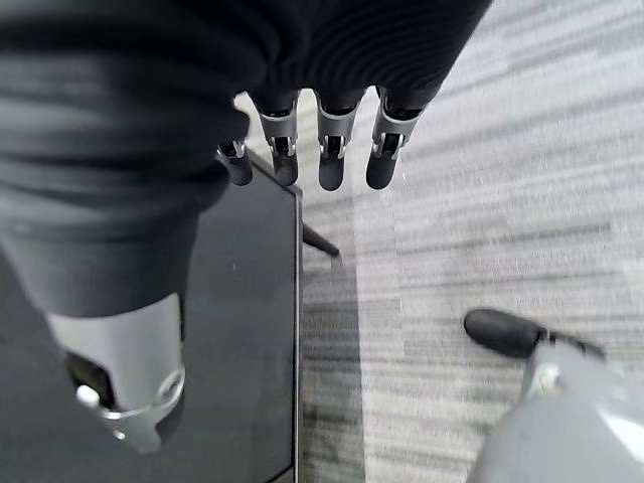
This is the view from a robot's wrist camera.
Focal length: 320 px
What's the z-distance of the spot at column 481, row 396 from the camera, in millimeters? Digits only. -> 499
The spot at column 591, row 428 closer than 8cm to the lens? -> No
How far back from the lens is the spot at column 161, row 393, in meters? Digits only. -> 0.079
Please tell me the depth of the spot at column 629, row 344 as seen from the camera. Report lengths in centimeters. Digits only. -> 43.3
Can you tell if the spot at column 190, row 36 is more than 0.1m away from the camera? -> No
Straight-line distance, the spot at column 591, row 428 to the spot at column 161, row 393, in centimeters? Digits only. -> 19.8
